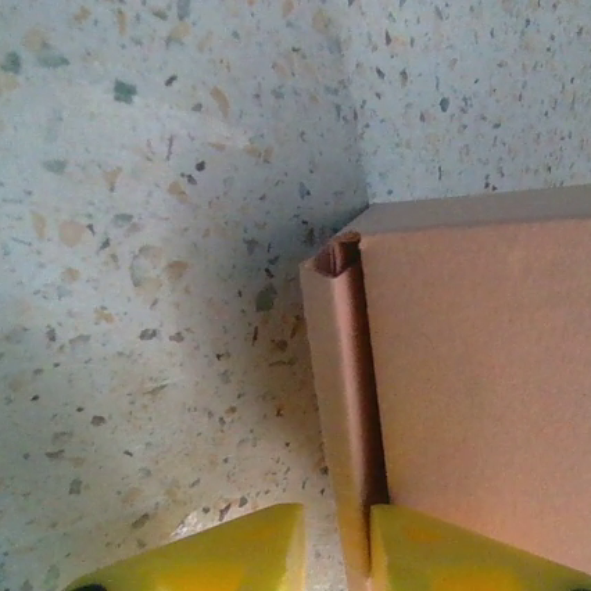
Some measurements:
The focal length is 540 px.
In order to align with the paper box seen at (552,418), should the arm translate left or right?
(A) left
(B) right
B
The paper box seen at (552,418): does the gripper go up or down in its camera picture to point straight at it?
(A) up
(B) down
A
